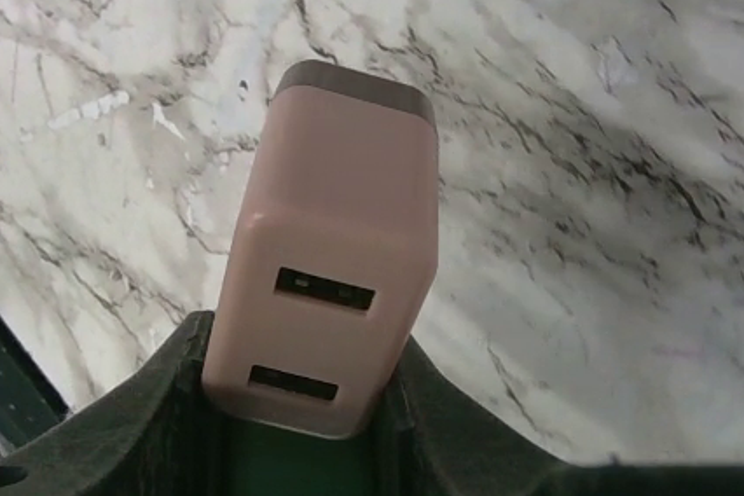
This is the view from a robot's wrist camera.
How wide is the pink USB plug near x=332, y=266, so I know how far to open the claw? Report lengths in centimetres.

About 2.5 cm.

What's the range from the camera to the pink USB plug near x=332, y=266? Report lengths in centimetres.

About 9.6 cm.

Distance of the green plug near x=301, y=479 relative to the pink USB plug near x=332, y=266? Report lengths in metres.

About 0.039 m.

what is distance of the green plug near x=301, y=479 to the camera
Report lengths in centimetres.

About 11.5 cm.

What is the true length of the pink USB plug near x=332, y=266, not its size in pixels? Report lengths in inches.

About 2.1 in.

